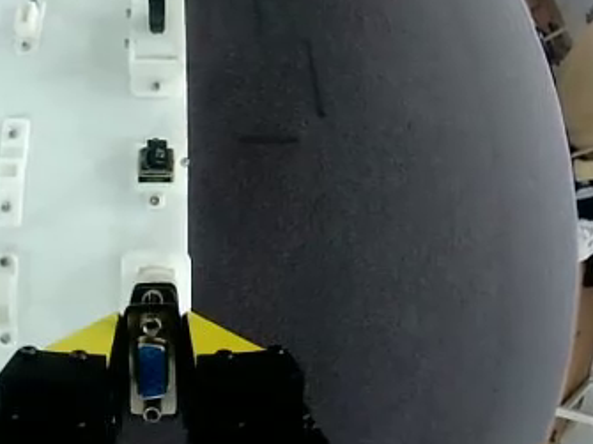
The spot at pixel (138, 303) appears at a camera distance of 0.10 m.
In camera coordinates, the spot at pixel (358, 388) has a depth of 0.23 m.
The range from the camera to the spot at pixel (344, 144) is 0.23 m.
A straight line from the spot at pixel (138, 303) to the spot at pixel (225, 248) would be 0.10 m long.
